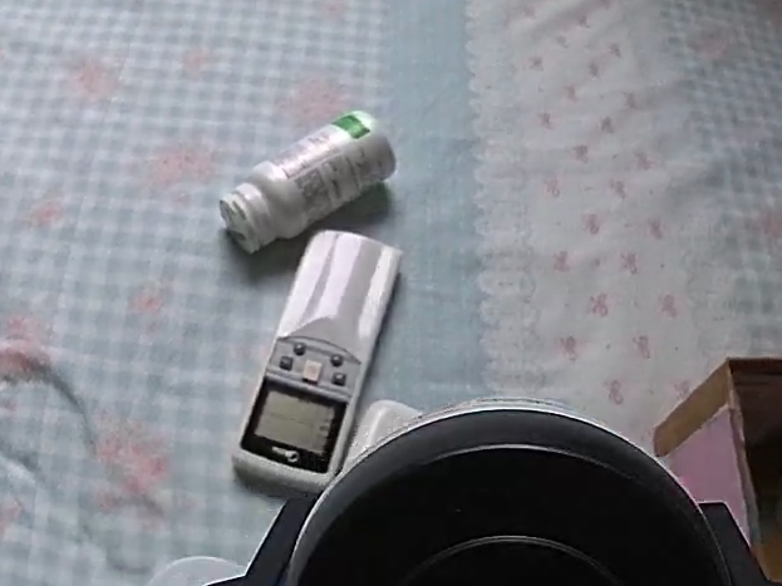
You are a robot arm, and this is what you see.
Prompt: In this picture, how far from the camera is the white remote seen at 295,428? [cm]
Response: The white remote seen at 295,428 sits about 39.8cm away.

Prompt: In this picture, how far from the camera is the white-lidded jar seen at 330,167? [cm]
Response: The white-lidded jar seen at 330,167 sits about 44.6cm away.

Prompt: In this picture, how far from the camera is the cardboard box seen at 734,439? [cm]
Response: The cardboard box seen at 734,439 sits about 36.3cm away.

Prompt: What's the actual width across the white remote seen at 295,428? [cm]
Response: I'd say 5.6cm.

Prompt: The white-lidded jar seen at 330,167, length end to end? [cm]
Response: 11.2cm or so.

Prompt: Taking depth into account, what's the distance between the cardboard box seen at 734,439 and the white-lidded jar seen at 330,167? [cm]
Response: I'd say 27.5cm.

